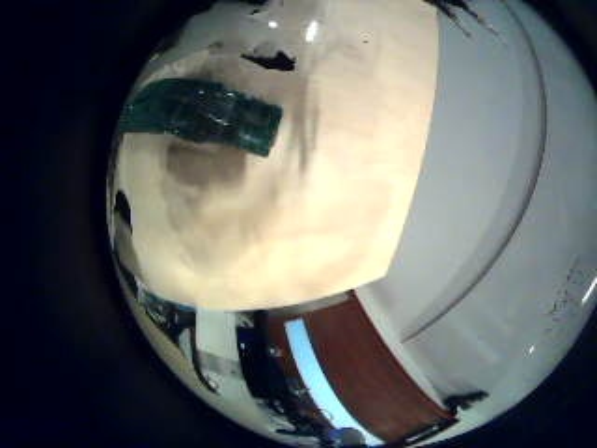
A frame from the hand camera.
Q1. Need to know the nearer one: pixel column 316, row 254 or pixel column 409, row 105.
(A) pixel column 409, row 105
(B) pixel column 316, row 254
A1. (A) pixel column 409, row 105

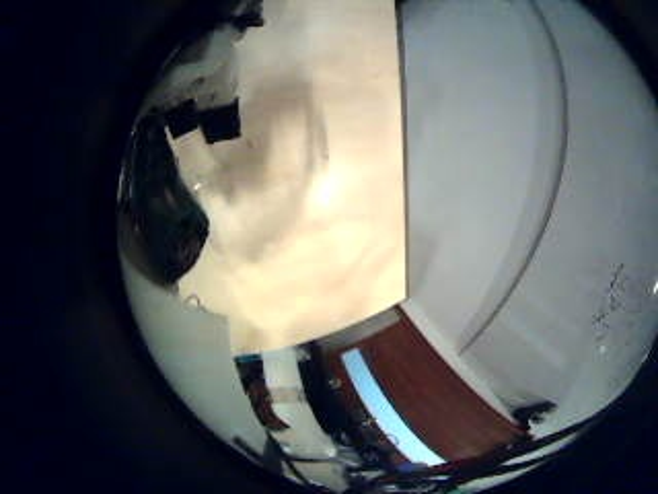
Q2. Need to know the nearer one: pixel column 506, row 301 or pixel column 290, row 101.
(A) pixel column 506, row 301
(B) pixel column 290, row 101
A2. (B) pixel column 290, row 101

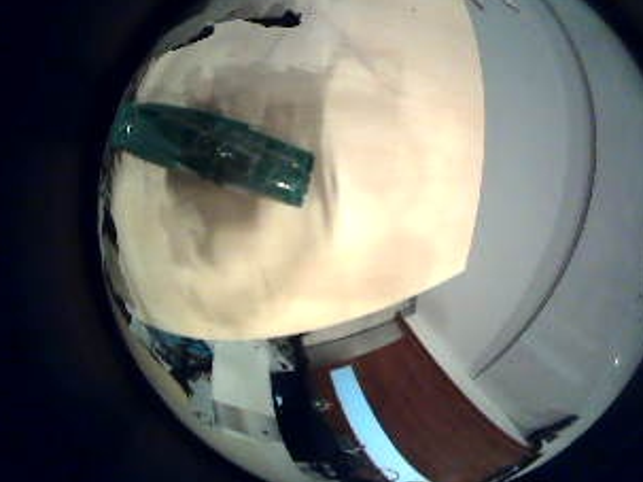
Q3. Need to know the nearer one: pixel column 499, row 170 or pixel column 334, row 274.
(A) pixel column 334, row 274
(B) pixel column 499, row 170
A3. (A) pixel column 334, row 274

